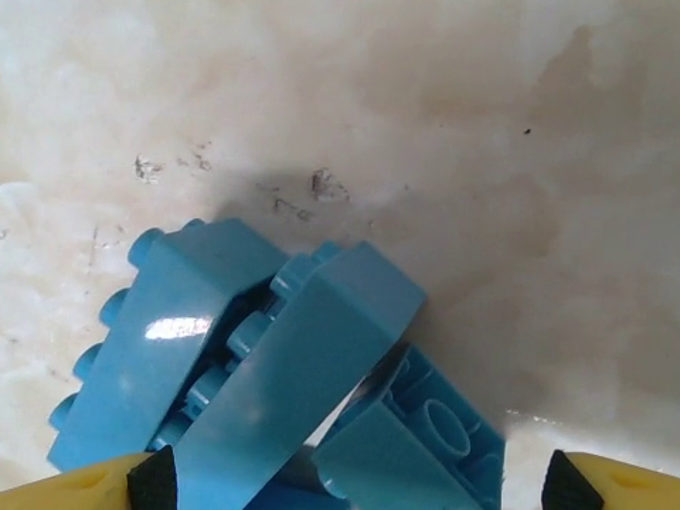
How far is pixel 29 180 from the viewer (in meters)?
0.153

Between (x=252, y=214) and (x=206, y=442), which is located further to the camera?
(x=252, y=214)

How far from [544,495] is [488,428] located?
31mm

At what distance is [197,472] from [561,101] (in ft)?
0.344

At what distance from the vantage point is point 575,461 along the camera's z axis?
82 mm

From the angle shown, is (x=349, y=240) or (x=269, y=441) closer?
(x=269, y=441)

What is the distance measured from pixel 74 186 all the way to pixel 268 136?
0.058 m

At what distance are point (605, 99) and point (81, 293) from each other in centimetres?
13.8

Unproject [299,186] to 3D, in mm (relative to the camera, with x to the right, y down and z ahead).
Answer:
(-9, -16, 129)

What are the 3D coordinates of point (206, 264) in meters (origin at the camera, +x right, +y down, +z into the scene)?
(-0.026, 0.002, 0.108)

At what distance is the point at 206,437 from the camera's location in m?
0.112

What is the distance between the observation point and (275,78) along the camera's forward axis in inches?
4.96

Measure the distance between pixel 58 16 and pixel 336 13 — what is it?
0.072 meters

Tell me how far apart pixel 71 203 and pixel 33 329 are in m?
0.041

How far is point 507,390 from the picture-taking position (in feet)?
0.402

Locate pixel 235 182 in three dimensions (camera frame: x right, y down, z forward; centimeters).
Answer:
(-2.5, -1.7, 13.4)

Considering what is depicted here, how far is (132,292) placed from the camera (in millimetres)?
111

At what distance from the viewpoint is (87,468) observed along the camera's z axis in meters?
0.083

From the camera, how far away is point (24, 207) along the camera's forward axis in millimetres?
155

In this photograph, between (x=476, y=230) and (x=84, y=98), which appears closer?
(x=476, y=230)

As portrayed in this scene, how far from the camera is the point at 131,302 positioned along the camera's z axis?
0.364ft
